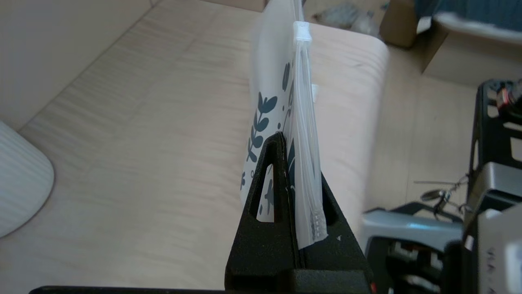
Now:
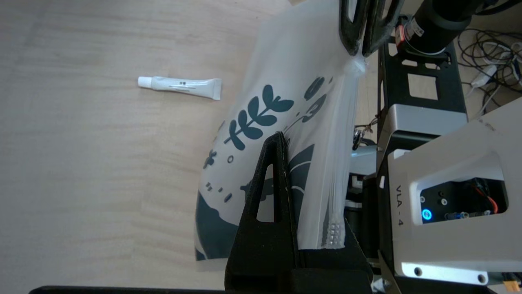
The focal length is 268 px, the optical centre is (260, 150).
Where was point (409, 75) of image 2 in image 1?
[512, 139]
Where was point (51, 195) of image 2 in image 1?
[173, 143]
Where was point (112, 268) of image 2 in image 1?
[199, 205]
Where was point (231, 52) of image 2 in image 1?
[328, 72]
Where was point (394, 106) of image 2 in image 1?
[491, 164]
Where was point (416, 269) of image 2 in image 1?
out of view
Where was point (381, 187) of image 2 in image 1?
[468, 248]
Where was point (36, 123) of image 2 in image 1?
[176, 96]
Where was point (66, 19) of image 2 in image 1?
[213, 39]
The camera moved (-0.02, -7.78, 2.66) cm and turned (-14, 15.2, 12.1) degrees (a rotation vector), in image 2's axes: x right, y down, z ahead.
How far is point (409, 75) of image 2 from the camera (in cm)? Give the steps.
In image 1: (512, 139)
Lens distortion: small
Without the rotation = (512, 139) rotated by (14, -15.2, -12.1) degrees = (400, 39)
Shift in y = 39 - 75 = -36 px
Pixels from centre = 39 - 150 = -111 px
Depth = (focal length * move down - pixels from centre * move ahead) / shift = (268 * (-7.78) - (-111) * 2.66) / (-36) = (-2085.04 - (-295.26)) / (-36) = -1789.78 / (-36) = 49.7 cm
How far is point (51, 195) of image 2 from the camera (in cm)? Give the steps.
In image 1: (173, 143)
Lens distortion: small
Without the rotation = (173, 143) rotated by (14, -15.2, -12.1) degrees = (74, 101)
Shift in y = 101 - 195 = -94 px
Pixels from centre = 101 - 150 = -49 px
Depth = (focal length * move down - pixels from centre * move ahead) / shift = (268 * (-7.78) - (-49) * 2.66) / (-94) = (-2085.04 - (-130.34)) / (-94) = -1954.7 / (-94) = 20.8 cm
